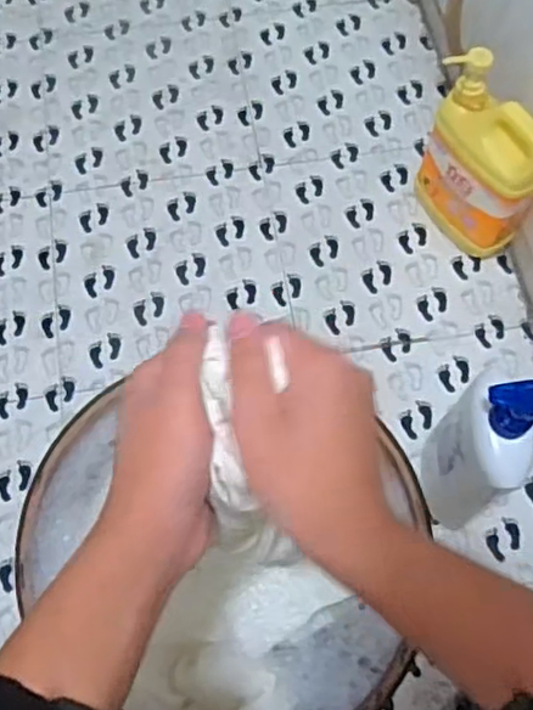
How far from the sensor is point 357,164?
1090 mm

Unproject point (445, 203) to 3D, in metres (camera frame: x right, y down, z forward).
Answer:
(0.230, -0.196, 0.983)

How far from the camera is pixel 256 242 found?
40.33 inches

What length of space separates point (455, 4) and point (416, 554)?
2.454ft

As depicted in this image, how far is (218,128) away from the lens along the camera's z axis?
3.630 feet

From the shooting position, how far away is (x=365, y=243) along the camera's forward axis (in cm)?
103.9

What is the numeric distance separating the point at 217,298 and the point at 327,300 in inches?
5.71

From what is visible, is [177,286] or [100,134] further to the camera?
[100,134]

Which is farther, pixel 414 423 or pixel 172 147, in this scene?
pixel 172 147

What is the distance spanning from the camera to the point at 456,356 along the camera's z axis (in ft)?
3.182

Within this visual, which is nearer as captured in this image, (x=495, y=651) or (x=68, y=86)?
(x=495, y=651)

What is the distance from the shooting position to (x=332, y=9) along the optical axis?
3.974 ft

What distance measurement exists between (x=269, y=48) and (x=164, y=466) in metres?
0.976

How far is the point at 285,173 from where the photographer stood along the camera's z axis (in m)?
1.083

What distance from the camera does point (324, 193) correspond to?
106.8 centimetres

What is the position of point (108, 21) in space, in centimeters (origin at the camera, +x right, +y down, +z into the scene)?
(-25.4, -53.8, 119.6)

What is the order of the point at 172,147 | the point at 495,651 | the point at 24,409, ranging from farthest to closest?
1. the point at 172,147
2. the point at 24,409
3. the point at 495,651

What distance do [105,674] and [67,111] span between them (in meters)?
0.961

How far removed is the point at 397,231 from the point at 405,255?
0.040 metres

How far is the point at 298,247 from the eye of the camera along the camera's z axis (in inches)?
40.49

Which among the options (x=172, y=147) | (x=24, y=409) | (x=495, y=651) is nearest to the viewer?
(x=495, y=651)

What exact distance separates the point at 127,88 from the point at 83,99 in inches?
2.69

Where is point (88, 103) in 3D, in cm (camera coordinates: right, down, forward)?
(-26.8, -37.9, 112.0)
